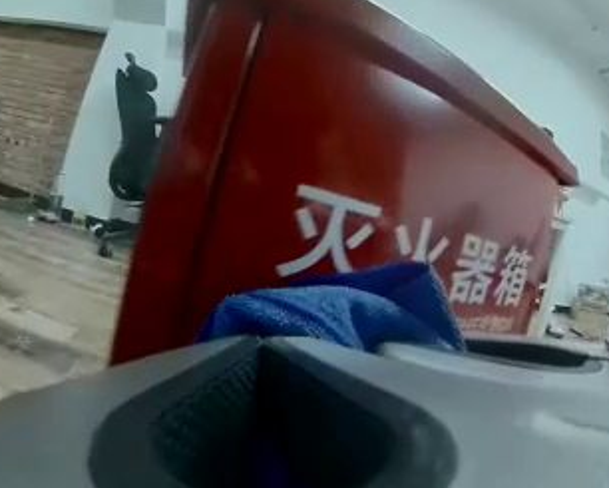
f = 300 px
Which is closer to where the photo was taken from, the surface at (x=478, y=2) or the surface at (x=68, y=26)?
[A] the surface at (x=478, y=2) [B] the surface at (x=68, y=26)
[B]
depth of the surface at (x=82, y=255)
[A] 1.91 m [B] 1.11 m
[B]
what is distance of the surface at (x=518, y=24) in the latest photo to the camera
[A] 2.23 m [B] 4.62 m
[A]
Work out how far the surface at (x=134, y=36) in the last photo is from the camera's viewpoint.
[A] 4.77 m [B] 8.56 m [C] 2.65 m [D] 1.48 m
[D]
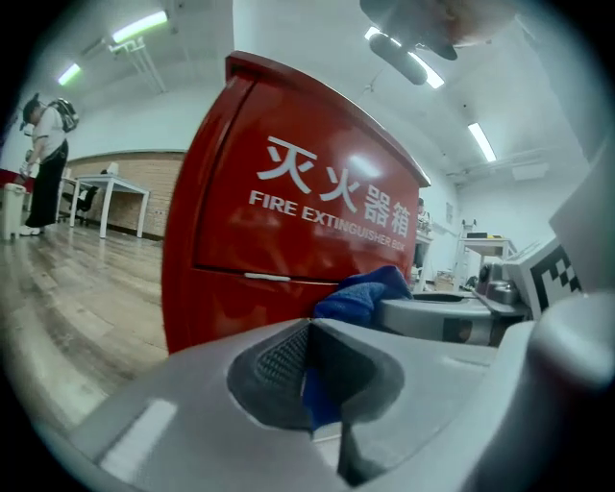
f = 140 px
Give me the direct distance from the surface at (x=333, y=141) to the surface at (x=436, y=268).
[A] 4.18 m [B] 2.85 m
[A]
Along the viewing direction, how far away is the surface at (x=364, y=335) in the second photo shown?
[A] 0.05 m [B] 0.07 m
[B]
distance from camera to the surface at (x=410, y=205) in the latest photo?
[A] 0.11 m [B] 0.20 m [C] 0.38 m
[B]
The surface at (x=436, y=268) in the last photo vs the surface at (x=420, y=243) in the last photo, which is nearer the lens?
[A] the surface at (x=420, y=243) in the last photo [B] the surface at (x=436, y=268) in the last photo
[A]
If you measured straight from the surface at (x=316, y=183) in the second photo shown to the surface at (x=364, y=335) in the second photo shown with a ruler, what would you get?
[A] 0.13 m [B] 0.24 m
[A]
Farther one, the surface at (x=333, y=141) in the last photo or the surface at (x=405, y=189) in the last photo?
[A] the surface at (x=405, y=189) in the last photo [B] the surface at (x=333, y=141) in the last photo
[A]
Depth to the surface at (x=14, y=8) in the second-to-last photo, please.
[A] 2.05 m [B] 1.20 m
[B]
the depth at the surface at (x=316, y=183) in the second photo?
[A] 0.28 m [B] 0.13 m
[B]
